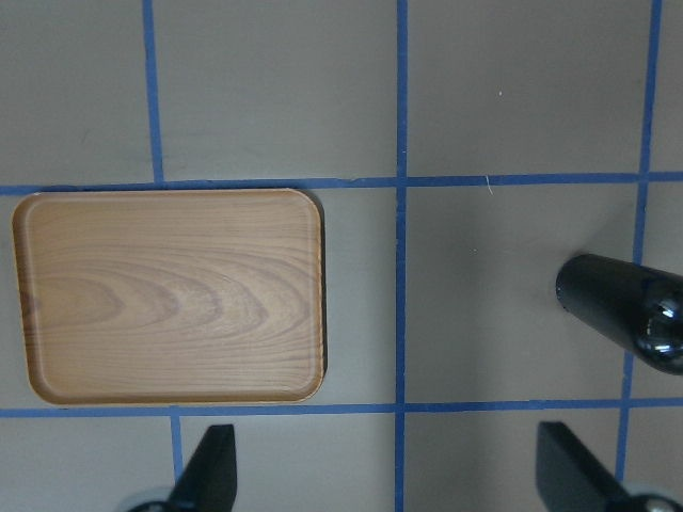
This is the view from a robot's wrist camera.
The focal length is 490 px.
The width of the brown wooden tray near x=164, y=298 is 308 millimeters.
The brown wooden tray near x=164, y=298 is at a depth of 510 millimeters.
